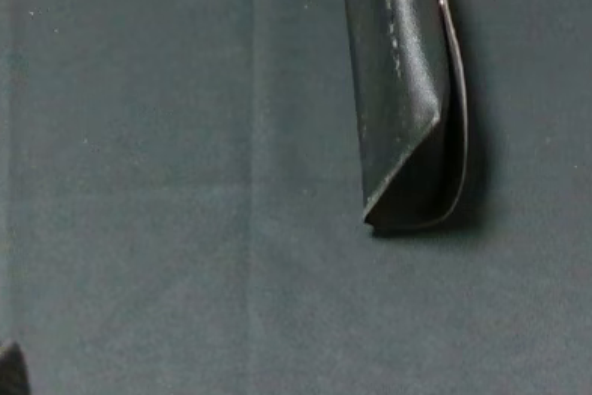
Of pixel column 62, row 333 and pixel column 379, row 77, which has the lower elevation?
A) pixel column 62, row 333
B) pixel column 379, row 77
A) pixel column 62, row 333
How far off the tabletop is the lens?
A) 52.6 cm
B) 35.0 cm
B) 35.0 cm
